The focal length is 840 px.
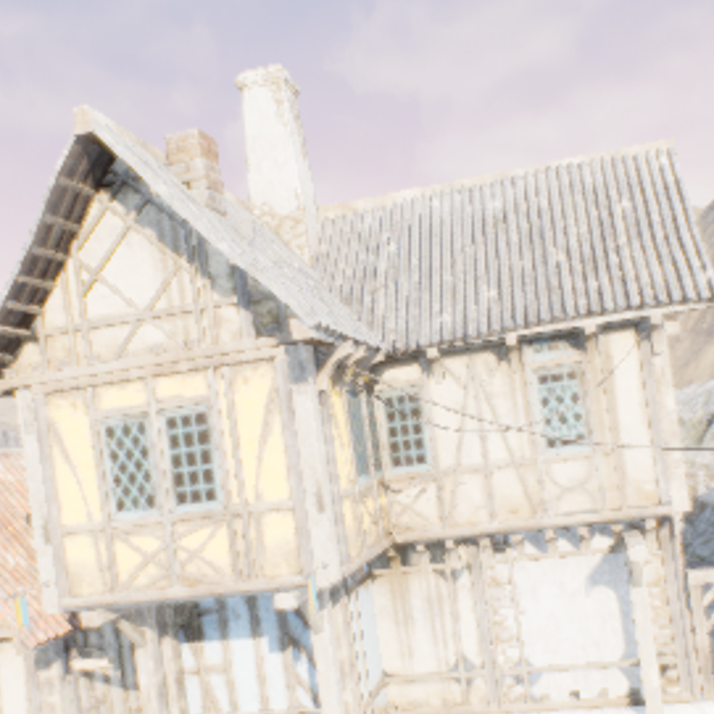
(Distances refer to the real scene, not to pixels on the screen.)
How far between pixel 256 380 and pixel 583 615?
657cm

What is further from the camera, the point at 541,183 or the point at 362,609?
the point at 541,183

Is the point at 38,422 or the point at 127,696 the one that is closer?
the point at 38,422

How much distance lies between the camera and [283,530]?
10.5 m

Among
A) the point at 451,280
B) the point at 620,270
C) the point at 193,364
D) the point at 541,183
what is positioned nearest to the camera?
the point at 193,364

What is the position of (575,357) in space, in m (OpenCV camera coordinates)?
(3.34, 0.04, 12.66)

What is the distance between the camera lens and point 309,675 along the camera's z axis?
491 inches

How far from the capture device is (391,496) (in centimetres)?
1327

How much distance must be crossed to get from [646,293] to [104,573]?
27.9 ft

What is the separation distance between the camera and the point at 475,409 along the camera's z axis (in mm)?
13036

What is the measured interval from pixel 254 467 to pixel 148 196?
12.2 feet

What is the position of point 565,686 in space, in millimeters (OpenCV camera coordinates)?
(3350, 5301, 12974)

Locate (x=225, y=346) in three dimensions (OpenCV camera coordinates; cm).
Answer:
(-163, -9, 1072)

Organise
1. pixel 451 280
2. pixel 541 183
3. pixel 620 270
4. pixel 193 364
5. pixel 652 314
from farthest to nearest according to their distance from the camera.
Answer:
1. pixel 541 183
2. pixel 451 280
3. pixel 620 270
4. pixel 652 314
5. pixel 193 364

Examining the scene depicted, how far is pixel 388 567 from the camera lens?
45.4 ft

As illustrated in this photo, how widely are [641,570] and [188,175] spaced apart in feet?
28.0

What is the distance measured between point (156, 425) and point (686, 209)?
8.72 meters

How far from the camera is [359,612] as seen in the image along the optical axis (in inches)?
506

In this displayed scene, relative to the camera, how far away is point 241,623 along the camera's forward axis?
12800 mm

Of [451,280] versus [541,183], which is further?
[541,183]

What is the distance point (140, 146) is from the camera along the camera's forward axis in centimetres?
1158

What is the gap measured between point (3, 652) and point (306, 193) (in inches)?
365

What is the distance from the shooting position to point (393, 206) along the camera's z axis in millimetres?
15511
